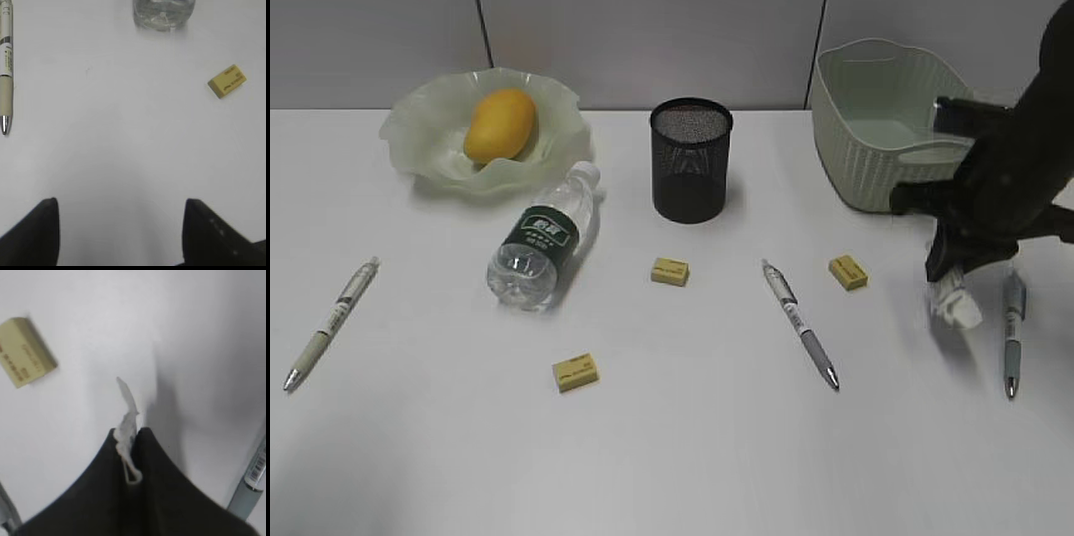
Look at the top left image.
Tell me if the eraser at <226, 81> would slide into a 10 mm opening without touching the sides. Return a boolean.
false
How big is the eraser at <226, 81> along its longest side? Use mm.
35 mm
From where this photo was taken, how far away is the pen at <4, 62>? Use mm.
286 mm
